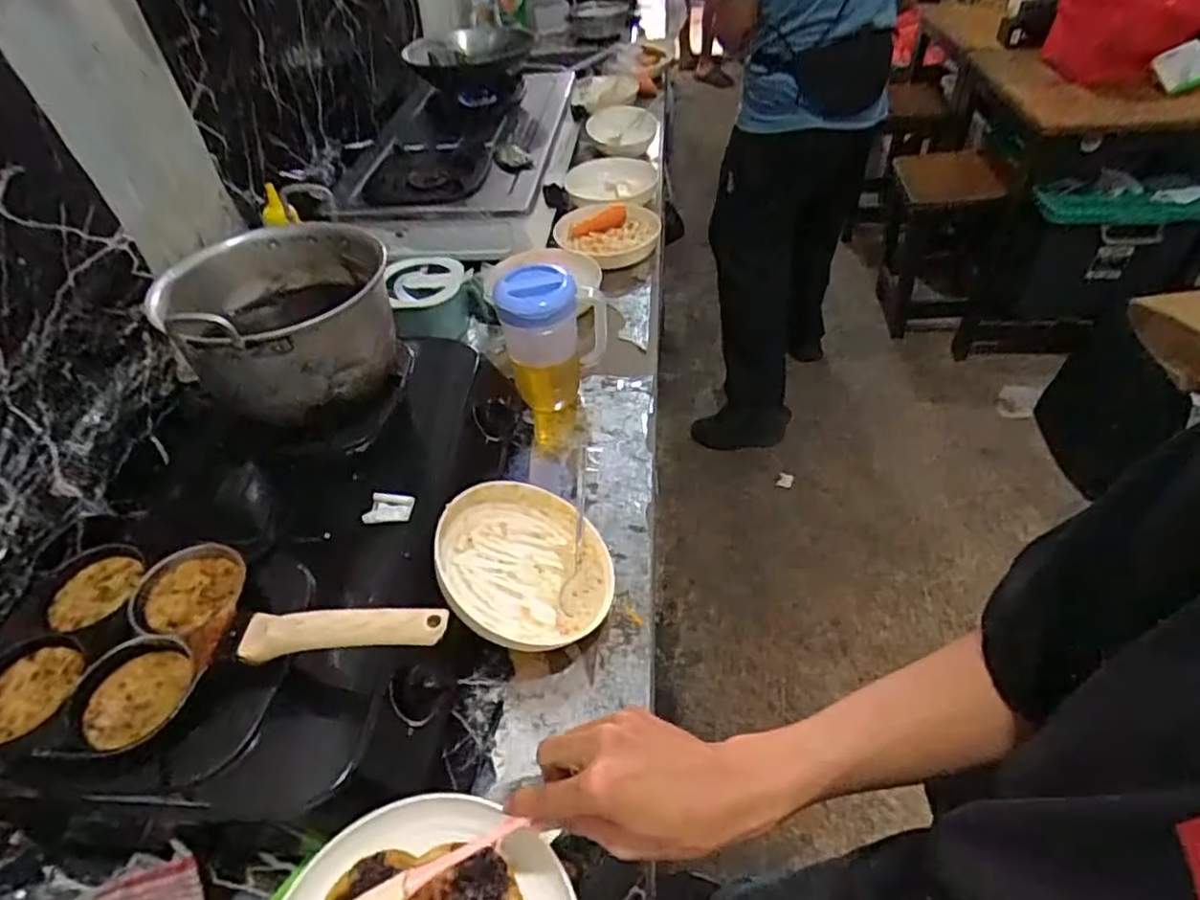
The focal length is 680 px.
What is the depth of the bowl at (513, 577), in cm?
69.9
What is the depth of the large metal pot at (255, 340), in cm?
72.8
